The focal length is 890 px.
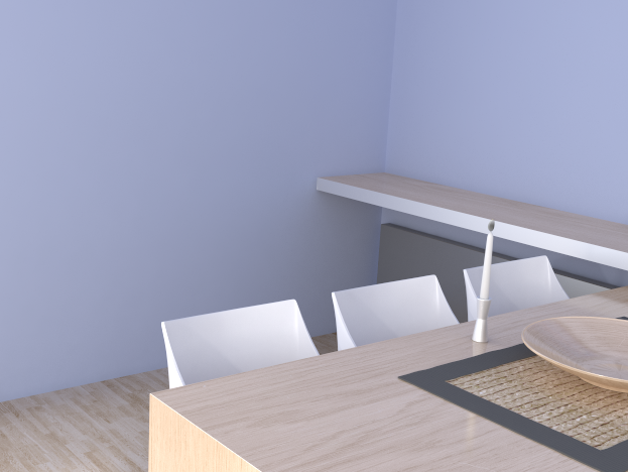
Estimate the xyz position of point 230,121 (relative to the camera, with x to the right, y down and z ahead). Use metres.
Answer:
(-0.38, -0.52, 4.05)

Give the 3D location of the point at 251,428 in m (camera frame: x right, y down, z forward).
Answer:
(-0.13, 0.40, 1.88)

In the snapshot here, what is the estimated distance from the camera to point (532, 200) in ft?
13.2

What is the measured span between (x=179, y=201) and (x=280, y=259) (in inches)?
26.6

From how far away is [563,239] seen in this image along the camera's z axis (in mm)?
3365

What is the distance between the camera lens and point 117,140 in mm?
3712

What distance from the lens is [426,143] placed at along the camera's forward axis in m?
4.48

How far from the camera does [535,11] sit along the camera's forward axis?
3.91 meters

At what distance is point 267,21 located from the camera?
407 cm

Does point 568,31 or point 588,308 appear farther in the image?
point 568,31

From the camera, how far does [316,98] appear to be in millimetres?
4340

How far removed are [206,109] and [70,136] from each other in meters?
0.66

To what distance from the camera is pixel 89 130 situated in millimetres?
3622

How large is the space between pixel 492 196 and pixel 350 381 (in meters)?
2.21

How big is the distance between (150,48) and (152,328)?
48.8 inches

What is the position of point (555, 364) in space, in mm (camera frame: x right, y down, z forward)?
(574, 306, 2162)

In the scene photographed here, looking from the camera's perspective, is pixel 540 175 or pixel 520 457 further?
pixel 540 175

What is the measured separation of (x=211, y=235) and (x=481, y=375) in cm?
209

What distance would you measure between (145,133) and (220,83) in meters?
0.43

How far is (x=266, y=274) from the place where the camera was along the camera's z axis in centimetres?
437

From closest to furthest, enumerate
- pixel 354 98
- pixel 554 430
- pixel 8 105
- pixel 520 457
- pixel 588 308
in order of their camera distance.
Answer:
pixel 520 457 → pixel 554 430 → pixel 588 308 → pixel 8 105 → pixel 354 98

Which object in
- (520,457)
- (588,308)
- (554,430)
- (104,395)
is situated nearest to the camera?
(520,457)
